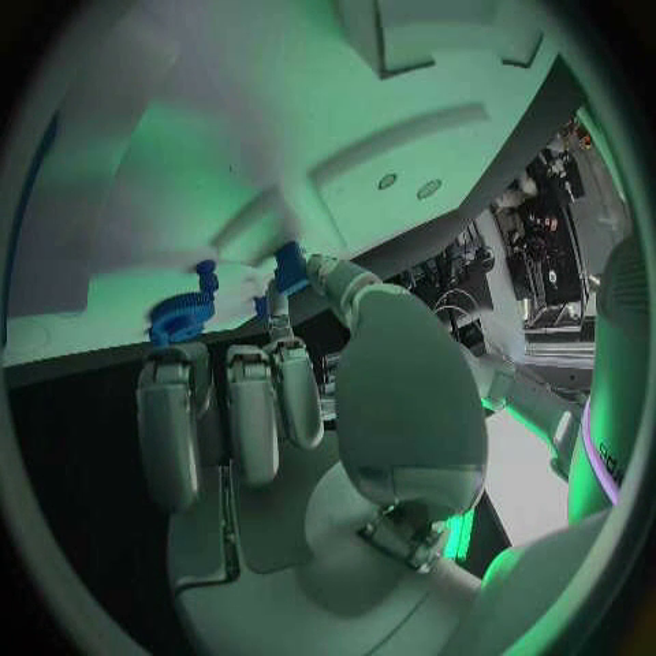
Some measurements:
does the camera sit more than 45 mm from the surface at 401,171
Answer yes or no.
yes
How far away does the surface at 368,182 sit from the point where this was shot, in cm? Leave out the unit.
9.2
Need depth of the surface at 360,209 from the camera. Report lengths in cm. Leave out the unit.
11.8
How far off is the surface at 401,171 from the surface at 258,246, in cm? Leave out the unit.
9.7
